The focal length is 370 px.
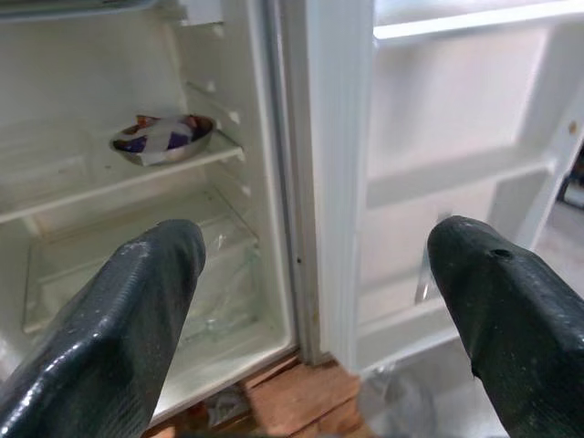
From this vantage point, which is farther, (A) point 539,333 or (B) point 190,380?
(B) point 190,380

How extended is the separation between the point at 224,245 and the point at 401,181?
35.2 cm

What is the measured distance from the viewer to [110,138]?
56.1 centimetres

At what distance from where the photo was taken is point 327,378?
2.476 feet

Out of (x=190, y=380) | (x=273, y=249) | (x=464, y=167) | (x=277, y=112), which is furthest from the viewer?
(x=190, y=380)

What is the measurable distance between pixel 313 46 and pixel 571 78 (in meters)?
0.363

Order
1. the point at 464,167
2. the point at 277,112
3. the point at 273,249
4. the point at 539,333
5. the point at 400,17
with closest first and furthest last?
the point at 539,333 < the point at 400,17 < the point at 277,112 < the point at 464,167 < the point at 273,249

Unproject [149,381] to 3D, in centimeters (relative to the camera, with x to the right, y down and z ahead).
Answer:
(-2.8, 3.1, 7.0)

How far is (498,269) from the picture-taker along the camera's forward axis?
0.072m

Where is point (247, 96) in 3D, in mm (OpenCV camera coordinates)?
(-61, -164, 480)

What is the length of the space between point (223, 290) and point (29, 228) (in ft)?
1.288

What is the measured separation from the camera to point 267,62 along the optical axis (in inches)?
16.31

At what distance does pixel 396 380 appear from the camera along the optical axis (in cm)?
94.8

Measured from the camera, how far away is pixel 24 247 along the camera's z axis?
65.1 cm

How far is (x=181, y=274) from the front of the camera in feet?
0.281

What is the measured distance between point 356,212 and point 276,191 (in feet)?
0.436

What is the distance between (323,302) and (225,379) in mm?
269

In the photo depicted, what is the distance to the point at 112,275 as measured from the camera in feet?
0.218

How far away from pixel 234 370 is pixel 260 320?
0.393 feet

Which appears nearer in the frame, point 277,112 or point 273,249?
point 277,112

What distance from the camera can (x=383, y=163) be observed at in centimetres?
48.9

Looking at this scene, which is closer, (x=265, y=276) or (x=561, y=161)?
(x=561, y=161)

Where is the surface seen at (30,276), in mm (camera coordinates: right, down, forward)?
(-453, 93, 625)
